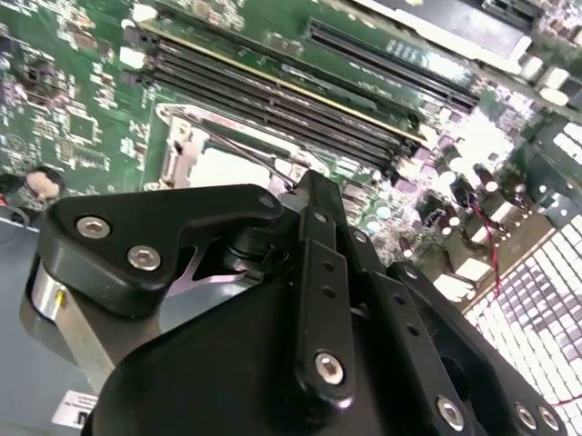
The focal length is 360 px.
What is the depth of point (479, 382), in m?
0.087
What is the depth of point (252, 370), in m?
0.064
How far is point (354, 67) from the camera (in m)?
0.176
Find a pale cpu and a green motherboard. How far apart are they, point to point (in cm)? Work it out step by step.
Pale cpu: at (228, 167), depth ≈ 20.8 cm
Green motherboard: at (74, 101), depth ≈ 19.9 cm
Offset across the image ≈ 9.3 cm
Depth offset = 20.8 - 19.9 = 0.9 cm
Distance = sqrt(offset across the image^2 + depth offset^2) = sqrt(9.3^2 + 0.9^2) = 9.3 cm
